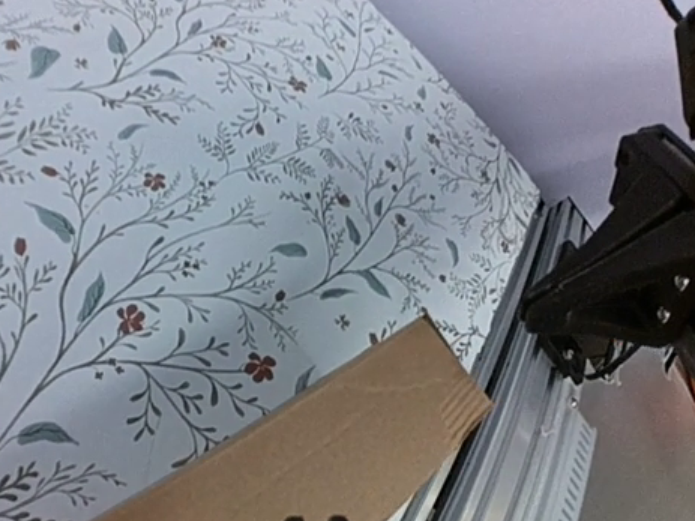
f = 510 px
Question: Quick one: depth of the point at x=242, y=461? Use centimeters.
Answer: 14.1

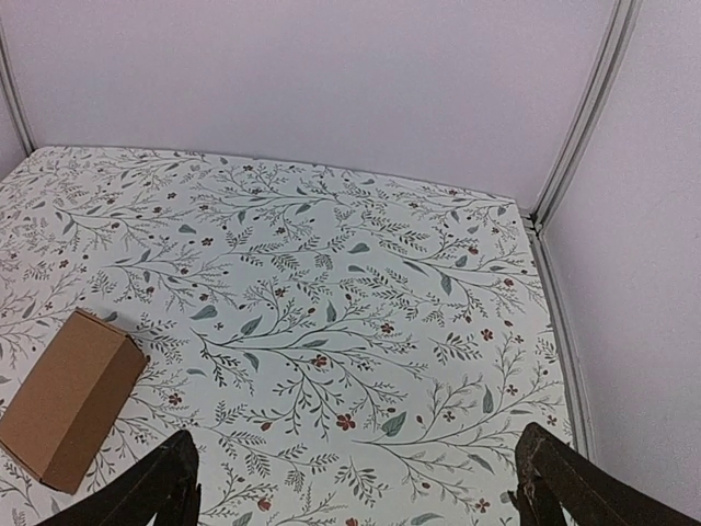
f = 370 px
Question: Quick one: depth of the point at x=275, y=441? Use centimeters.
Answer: 33.1

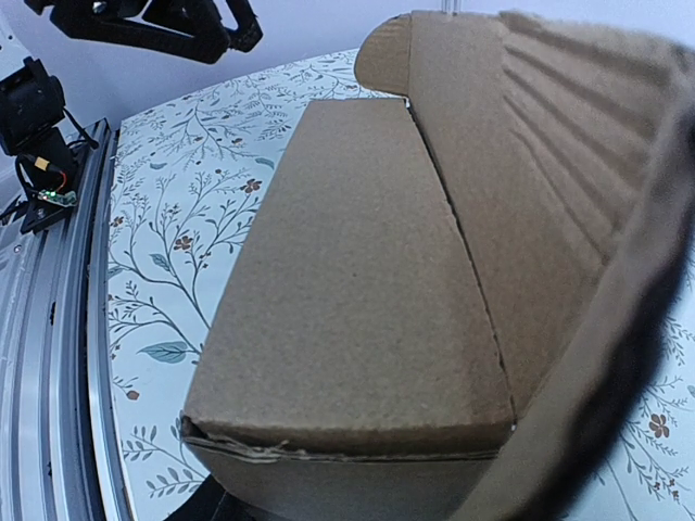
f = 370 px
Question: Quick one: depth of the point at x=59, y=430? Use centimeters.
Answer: 15.2

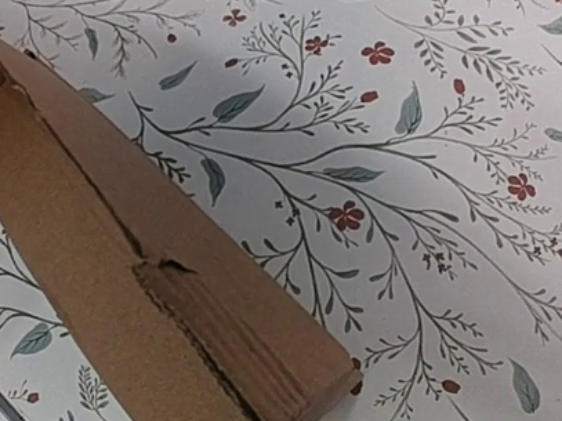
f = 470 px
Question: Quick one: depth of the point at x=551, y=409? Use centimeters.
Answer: 17.6

